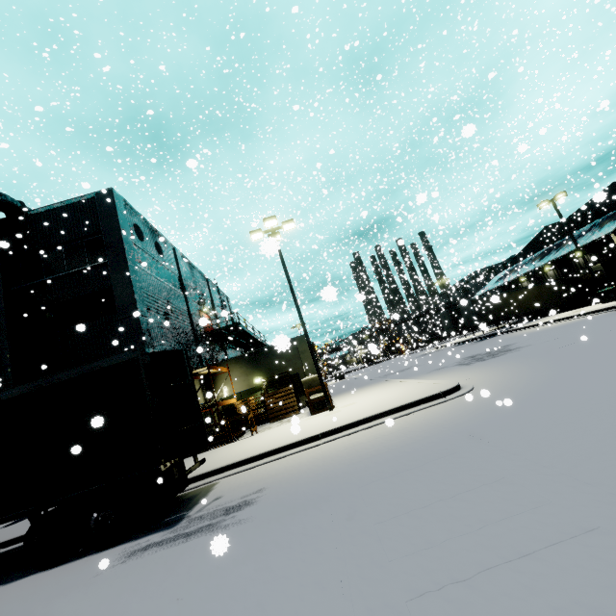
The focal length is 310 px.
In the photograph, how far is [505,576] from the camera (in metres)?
2.58

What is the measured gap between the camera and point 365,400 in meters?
14.2

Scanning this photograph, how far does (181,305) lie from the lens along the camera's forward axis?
2283 cm

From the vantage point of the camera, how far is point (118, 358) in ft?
24.0

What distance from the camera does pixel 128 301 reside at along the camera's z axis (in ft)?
51.5

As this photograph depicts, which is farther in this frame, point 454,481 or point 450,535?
point 454,481

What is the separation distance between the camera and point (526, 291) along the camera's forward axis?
111 ft

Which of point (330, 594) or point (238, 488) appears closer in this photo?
point (330, 594)

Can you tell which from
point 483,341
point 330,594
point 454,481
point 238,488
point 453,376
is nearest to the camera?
point 330,594

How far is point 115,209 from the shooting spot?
55.2 feet

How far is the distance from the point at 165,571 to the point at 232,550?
3.58 feet

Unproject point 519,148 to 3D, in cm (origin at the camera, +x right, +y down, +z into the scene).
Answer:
(459, -346, 669)

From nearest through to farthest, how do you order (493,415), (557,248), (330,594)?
(330,594), (493,415), (557,248)

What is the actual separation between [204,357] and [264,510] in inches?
757

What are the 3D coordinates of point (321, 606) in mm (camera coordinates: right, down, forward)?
(133, 2839, 2926)

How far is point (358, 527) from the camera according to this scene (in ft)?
13.4

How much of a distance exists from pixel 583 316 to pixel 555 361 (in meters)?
16.5

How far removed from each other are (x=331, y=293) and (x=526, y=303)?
38.2 meters

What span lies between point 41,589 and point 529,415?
9.70 m

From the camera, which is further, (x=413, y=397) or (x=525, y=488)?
(x=413, y=397)

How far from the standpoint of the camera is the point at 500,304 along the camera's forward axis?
33.4 m

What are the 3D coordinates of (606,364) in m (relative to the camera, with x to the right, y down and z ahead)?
(7.80, 1.47, 8.04)

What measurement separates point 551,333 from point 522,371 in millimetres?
11186
